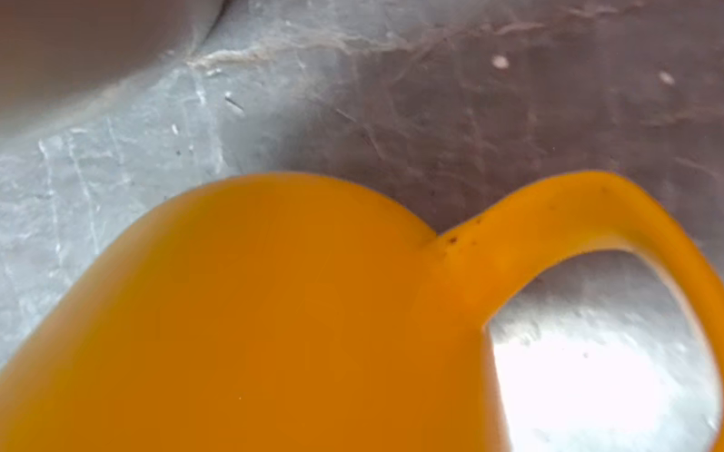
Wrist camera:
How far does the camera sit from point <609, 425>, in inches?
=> Around 6 inches.
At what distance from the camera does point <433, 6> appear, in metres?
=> Around 0.14 metres.
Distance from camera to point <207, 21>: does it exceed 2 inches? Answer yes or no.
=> Yes.
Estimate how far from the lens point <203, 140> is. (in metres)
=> Around 0.16 metres.
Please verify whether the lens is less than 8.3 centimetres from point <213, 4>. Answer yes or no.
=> No.
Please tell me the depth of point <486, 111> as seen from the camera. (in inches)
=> Around 6 inches.
